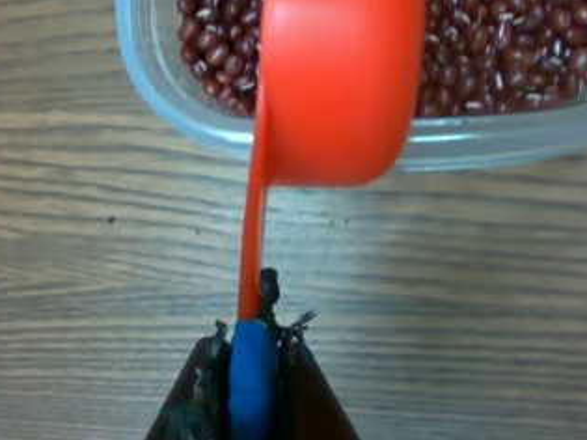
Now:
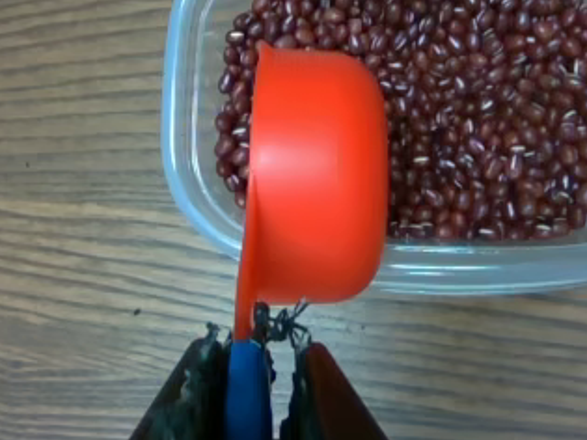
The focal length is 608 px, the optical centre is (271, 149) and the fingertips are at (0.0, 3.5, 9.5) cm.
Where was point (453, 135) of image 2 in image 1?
[437, 7]
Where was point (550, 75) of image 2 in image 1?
out of view
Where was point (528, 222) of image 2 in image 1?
[517, 93]
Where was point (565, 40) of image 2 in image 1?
out of view
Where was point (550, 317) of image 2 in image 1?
[540, 199]
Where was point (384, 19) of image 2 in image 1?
out of view
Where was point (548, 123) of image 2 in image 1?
out of view
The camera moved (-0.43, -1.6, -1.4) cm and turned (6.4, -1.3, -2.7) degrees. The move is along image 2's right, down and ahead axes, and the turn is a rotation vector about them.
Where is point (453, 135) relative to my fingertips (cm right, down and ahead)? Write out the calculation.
Match in image 1: (437, 7)
Lens distortion: small
Corrected for the turn = (437, 7) rotated by (-6.4, 1.3, 2.7) degrees = (454, 85)
Parallax in y = 85 − 135 = -50 px
Pixels from centre = 85 − 149 = -64 px
Depth = (focal length × move down − pixels from centre × move ahead) ÷ parallax = (608 × (-1.6) − (-64) × (-1.4)) ÷ (-50) = (-972.8 − 89.6) ÷ (-50) = -1062.4 ÷ (-50) = 21.2 cm
Right of the camera = (x − centre x) × depth ÷ focal length = (453 − 271) × 21.2 ÷ 608 = 6.3 cm
Down from the camera = (y − centre y) × depth ÷ focal length = (135 − 149) × 21.2 ÷ 608 = -0.5 cm
Offset = (right, down, depth) − fingertips = (6.3, -0.5, 21.2) − (0.0, 3.5, 9.5) = (6.3, -4.0, 11.7) cm
Is that point where the fingertips would close? no
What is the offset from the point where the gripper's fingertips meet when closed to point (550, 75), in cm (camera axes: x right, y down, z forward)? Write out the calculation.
Match in image 1: out of view, so can't triangulate
Depth by eye ≈ 20.2 cm
Right of the camera = (x − centre x) × depth ÷ focal length = (550 − 271) × 20.2 ÷ 608 = 9.3 cm
Down from the camera = (y − centre y) × depth ÷ focal length = (75 − 149) × 20.2 ÷ 608 = -2.5 cm
Offset = (right, down, depth) − fingertips = (9.3, -2.5, 20.2) − (0.0, 3.5, 9.5) = (9.3, -6.0, 10.7) cm
Is that point where the fingertips would close? no
